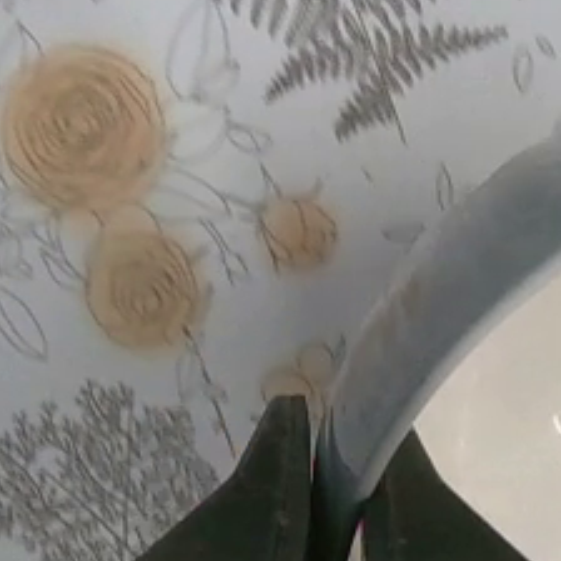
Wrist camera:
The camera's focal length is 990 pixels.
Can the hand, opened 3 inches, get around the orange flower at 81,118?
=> Yes.
